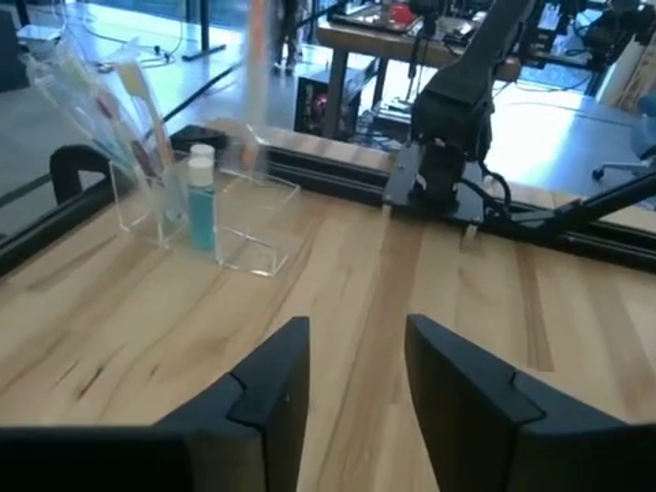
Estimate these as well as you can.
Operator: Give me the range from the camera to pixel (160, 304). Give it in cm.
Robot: 38.7 cm.
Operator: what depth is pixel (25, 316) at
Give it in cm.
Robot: I'd say 35.7 cm.
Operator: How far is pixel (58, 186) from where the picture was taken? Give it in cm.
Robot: I'd say 54.3 cm.
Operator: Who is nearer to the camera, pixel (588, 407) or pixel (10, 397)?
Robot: Pixel (588, 407) is nearer.
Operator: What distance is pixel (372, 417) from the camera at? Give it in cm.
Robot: Estimated at 32.0 cm.
